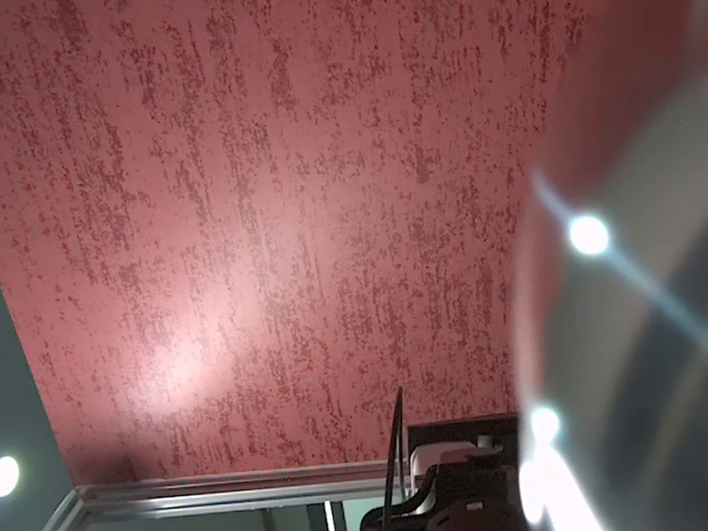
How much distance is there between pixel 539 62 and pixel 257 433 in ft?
1.918

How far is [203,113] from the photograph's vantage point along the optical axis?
770 mm

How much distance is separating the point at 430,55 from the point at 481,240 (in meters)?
0.212

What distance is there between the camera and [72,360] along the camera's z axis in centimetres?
92.7

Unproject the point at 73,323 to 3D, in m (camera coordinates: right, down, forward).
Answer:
(-0.310, 0.063, 0.904)

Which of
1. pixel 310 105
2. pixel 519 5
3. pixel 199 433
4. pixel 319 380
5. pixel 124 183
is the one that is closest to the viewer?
pixel 519 5

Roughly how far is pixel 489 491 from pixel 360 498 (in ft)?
2.174

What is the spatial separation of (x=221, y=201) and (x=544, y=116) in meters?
0.380

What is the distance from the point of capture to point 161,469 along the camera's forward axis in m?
0.981

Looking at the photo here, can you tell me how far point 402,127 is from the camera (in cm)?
73.4

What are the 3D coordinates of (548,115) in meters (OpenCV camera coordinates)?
(0.220, -0.160, 0.696)

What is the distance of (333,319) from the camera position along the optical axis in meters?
0.849

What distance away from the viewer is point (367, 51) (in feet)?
2.326

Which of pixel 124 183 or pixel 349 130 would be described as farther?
pixel 124 183

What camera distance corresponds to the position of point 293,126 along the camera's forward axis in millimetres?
757

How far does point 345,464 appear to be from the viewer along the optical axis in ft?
3.085

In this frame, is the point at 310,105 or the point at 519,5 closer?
the point at 519,5

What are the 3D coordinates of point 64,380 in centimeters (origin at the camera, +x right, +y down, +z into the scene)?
(-33.1, 13.0, 94.1)

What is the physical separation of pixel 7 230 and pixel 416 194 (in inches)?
17.78

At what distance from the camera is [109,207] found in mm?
833

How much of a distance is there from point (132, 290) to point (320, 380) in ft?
0.780

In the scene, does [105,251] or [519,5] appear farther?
[105,251]

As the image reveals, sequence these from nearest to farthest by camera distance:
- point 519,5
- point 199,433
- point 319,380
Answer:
point 519,5, point 319,380, point 199,433
